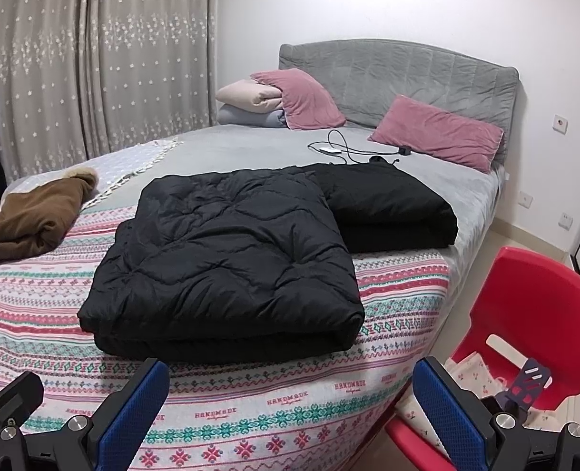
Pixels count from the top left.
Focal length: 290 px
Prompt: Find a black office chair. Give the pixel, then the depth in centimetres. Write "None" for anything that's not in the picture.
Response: None

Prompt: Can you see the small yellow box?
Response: No.

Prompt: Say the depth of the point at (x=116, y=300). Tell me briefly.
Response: Maybe 23.1 cm.

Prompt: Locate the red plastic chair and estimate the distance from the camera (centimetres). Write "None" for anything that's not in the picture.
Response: (x=543, y=308), 33.1 cm

